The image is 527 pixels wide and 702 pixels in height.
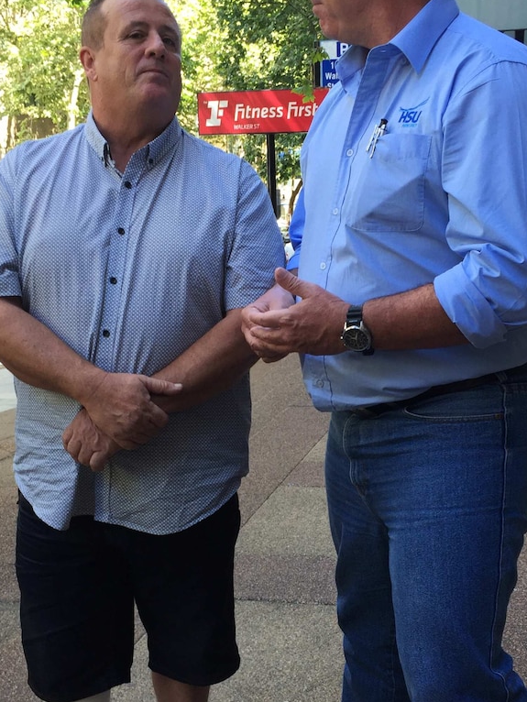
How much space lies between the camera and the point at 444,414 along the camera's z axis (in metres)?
1.99

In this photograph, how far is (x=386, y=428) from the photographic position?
2.06 metres

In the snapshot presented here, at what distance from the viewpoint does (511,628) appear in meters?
3.65

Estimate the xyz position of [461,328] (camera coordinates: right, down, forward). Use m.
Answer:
(0.35, -0.04, 1.83)

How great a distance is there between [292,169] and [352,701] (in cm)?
3192

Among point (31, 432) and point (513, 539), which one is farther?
point (31, 432)

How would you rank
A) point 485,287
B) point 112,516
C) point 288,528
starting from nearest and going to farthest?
point 485,287
point 112,516
point 288,528

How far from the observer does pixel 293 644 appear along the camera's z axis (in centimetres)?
374

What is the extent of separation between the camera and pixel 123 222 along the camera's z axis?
249cm

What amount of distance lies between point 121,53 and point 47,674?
1514 mm

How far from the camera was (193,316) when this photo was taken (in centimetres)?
248

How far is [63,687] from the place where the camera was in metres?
2.51

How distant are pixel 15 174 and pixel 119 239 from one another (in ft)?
1.04

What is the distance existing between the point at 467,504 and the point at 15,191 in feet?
4.39

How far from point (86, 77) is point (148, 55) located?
0.31 metres

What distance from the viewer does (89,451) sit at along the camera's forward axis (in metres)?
2.39

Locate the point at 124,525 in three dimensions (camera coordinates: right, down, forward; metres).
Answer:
(-0.33, 0.42, 2.46)

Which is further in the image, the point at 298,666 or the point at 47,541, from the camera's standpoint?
the point at 298,666

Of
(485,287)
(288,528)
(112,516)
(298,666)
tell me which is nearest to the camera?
(485,287)

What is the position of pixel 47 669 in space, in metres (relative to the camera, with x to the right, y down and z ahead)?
(-0.53, 0.78, 2.51)

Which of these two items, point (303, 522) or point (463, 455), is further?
point (303, 522)

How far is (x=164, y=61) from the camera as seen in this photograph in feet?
8.21

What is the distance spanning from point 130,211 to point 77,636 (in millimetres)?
1043
